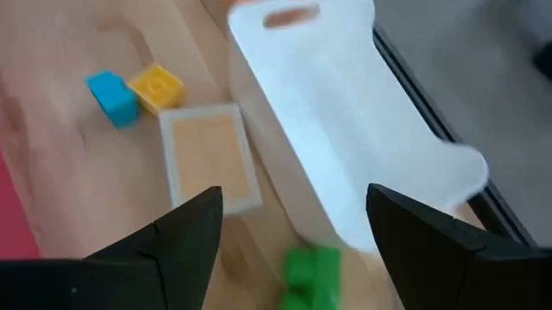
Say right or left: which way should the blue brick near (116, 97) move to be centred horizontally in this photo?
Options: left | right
right

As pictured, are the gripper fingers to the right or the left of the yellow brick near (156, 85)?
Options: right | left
right

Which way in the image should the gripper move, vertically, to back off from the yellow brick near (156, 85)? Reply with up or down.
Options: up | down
down

